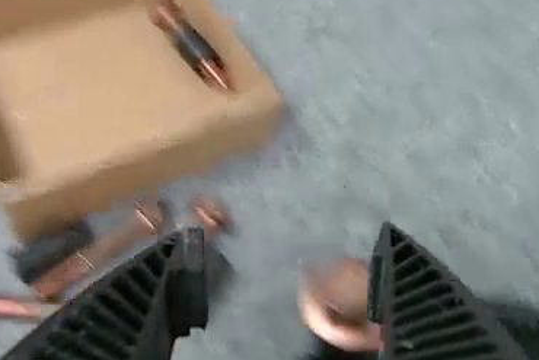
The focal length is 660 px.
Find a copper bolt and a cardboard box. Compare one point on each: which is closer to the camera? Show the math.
Copper bolt: at (144, 222), depth ≈ 38.6 cm
Cardboard box: at (86, 112), depth ≈ 44.9 cm
Depths: 38.6 < 44.9
Closer to the camera: copper bolt
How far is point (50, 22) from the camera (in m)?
0.49
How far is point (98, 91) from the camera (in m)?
0.46
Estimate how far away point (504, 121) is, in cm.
42.1
